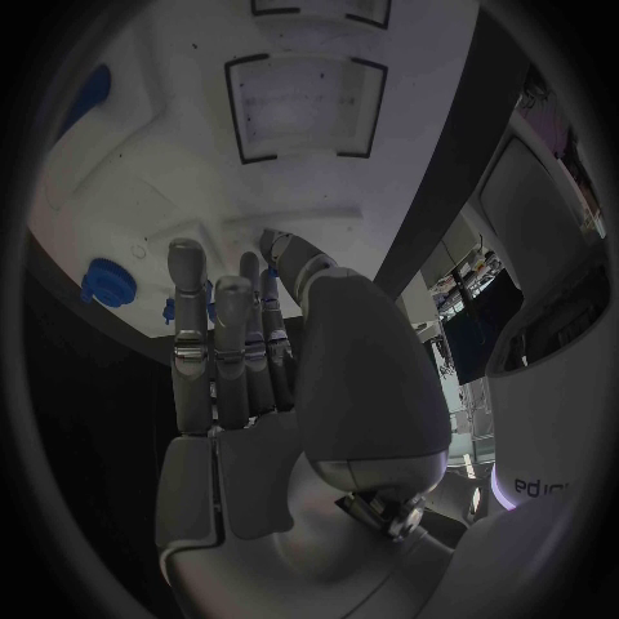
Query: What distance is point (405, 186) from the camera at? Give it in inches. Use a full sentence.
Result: The camera sees point (405, 186) at a depth of 4.4 inches.
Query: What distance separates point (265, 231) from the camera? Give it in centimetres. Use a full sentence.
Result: From the viewpoint of this photo, point (265, 231) is 11.8 centimetres away.
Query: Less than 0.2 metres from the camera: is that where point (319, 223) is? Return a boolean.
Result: true
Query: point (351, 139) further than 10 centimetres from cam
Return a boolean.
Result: false
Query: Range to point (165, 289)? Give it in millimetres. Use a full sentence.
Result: Point (165, 289) has a depth from the camera of 156 millimetres.
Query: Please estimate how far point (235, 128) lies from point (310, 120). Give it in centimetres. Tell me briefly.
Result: Straight-line distance, point (235, 128) to point (310, 120): 3.3 centimetres.
